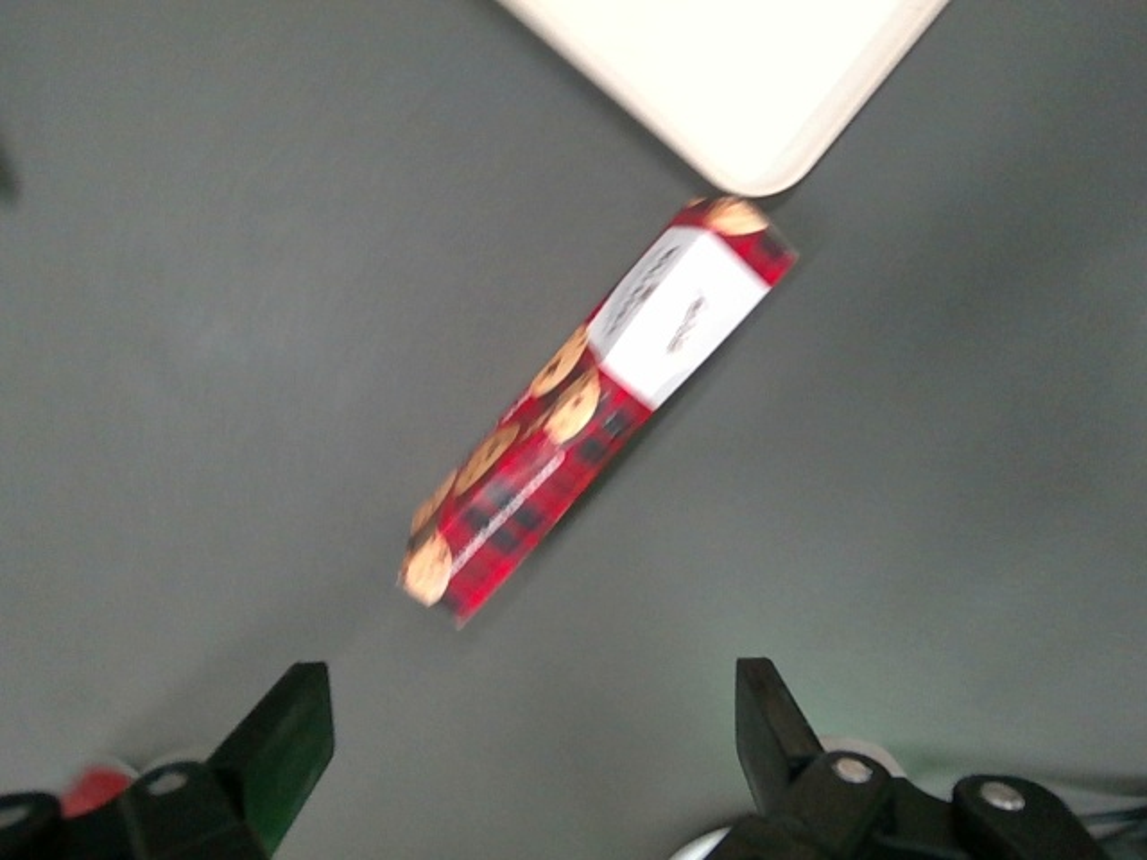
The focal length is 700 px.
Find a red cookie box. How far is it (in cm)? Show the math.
Position in the image: (599, 405)
Edge pixels: (411, 597), (759, 214)
Size in pixels = √((759 − 411)² + (597 − 214)²) = 517 px
Real size ≈ 23.6 cm
Distance = focal length × real size ÷ size in pixels = 700 × 23.6 ÷ 517 = 32.0 cm
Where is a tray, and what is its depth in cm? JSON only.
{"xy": [755, 88], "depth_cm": 36.4}
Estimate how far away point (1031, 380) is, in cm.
41.6
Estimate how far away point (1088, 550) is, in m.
0.449
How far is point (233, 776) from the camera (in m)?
0.113
